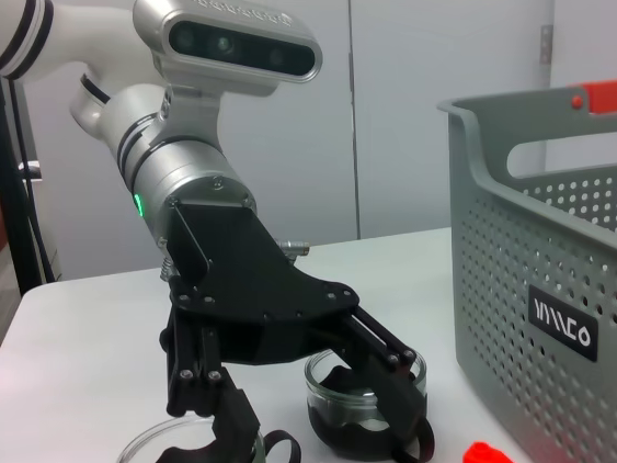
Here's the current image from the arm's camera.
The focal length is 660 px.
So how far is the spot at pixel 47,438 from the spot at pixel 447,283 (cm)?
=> 37.4 cm
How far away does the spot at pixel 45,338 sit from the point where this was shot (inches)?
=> 23.5 in
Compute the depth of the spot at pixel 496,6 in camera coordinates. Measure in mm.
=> 817 mm
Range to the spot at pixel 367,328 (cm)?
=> 34.1 cm
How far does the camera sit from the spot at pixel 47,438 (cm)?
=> 45.1 cm
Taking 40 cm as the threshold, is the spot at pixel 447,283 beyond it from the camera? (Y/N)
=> Y
